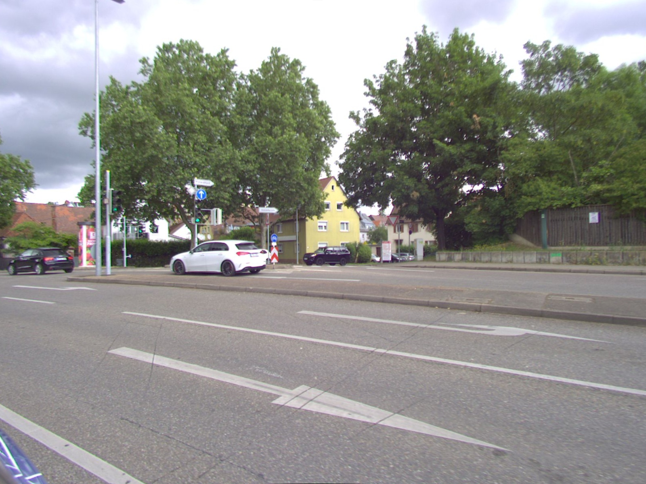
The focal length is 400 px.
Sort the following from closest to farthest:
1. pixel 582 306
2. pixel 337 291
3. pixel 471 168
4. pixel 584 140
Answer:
pixel 582 306 → pixel 337 291 → pixel 584 140 → pixel 471 168

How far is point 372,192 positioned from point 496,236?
9.42 meters

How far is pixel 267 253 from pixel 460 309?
8992 millimetres

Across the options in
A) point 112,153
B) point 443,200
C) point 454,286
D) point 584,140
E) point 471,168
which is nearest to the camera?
point 454,286

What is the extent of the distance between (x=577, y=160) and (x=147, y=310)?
62.2 ft

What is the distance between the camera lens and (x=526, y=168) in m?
18.8

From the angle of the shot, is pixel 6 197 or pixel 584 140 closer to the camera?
pixel 584 140

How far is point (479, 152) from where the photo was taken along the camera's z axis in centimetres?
2074

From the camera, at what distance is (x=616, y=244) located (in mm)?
16609

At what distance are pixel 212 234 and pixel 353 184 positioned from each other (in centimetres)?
4916

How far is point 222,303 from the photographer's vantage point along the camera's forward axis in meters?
9.46

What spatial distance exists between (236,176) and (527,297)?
28.5 m

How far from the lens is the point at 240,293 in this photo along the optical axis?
1090 centimetres

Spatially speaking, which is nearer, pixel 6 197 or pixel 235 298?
pixel 235 298

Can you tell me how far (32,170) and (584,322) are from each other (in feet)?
169

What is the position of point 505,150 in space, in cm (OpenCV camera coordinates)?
(1001, -490, 2213)

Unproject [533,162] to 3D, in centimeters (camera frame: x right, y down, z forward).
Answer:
(991, -366, 1904)

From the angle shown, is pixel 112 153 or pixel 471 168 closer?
pixel 471 168

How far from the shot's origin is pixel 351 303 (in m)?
8.95

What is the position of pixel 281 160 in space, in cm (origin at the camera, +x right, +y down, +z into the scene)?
(-361, -686, 3487)

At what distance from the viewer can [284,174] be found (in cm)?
3601

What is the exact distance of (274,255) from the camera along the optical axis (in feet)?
51.6

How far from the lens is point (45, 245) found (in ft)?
124
